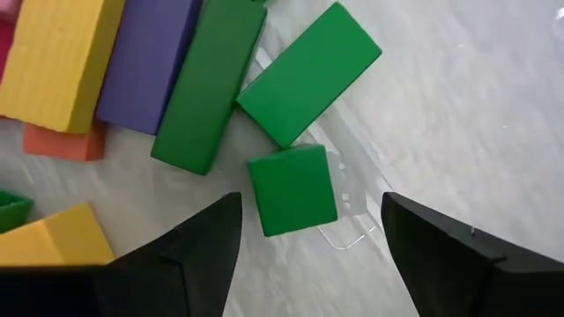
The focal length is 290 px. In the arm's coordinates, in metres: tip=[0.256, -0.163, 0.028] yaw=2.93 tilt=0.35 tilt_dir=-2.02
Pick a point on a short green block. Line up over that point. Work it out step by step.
Short green block: pixel (293, 190)
Spot straight below the gripper: (303, 202)
Offset right in the picture ≈ -0.004 m
Offset up in the picture ≈ 0.004 m
Picture right, in the arm's axes = (cos(yaw), sin(yaw)) = (cos(2.93), sin(2.93)) = (-0.978, 0.210)
Picture up, in the arm's axes = (-sin(yaw), cos(yaw)) = (-0.210, -0.978)
Move = offset right × picture right + offset up × picture up = -0.004 × (-0.978, 0.210) + 0.004 × (-0.210, -0.978) = (0.003, -0.005) m
Goal = tip + move = (0.256, -0.163) + (0.003, -0.005) = (0.259, -0.168) m
Length of the move = √(0.003² + (-0.005)²) = 0.006 m
Lined up already (within 0.02 m)? 0.006 < 0.02, so yes
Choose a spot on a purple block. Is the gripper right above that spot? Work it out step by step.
Purple block: pixel (144, 61)
Spot straight below the gripper: (303, 202)
Offset right in the picture ≈ -0.068 m
Offset up in the picture ≈ 0.060 m
Picture right, in the arm's axes = (cos(yaw), sin(yaw)) = (cos(2.93), sin(2.93)) = (-0.978, 0.210)
Picture up, in the arm's axes = (-sin(yaw), cos(yaw)) = (-0.210, -0.978)
Move = offset right × picture right + offset up × picture up = -0.068 × (-0.978, 0.210) + 0.060 × (-0.210, -0.978) = (0.054, -0.073) m
Goal = tip + move = (0.256, -0.163) + (0.054, -0.073) = (0.310, -0.236) m
Length of the move = √(0.054² + (-0.073)²) = 0.091 m
Lined up (within 0.02 m)? 0.091 ≥ 0.02, so no
